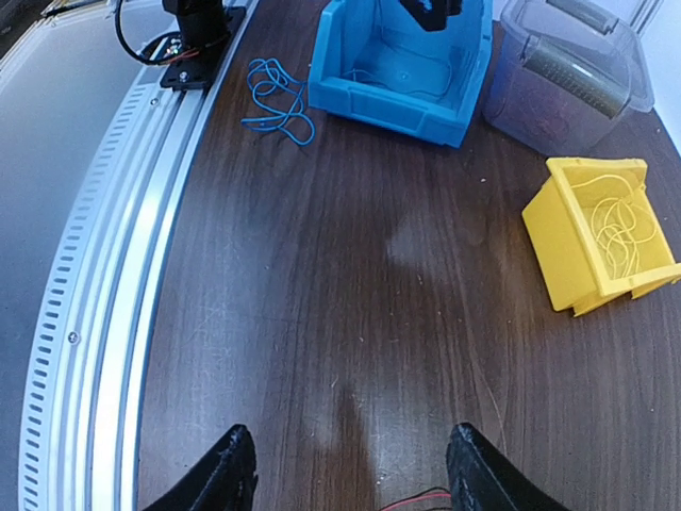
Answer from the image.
[request] What's the range from the camera to the spot at pixel <309, 236>? Give it in centimetres. Answer in JSON.
[reply] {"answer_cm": 30.0}
[request] which one closer to camera, the spot at pixel <502, 177> or the spot at pixel <510, 415>? Answer in JSON.
[reply] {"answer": "spot at pixel <510, 415>"}
[request] What depth does the camera see the spot at pixel <85, 50> at? Give it in centimetres. Answer in JSON.
[reply] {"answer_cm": 42.1}
[request] Which has more distance from the camera: the spot at pixel <113, 83> or the spot at pixel <153, 25>? Answer in JSON.
[reply] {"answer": "spot at pixel <153, 25>"}
[request] Camera-to-spot at pixel <313, 278> range? Give it in centimetres. Answer in JSON.
[reply] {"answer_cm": 28.4}
[request] What's the straight distance from the spot at pixel <85, 50> over to the spot at pixel <153, 25>? Give it in centimetres. Answer in JSON.
[reply] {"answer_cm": 12.6}
[request] How far is it from the spot at pixel <313, 278> over to the spot at pixel <510, 415>? Give it in centimetres. Answer in JSON.
[reply] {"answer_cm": 19.3}
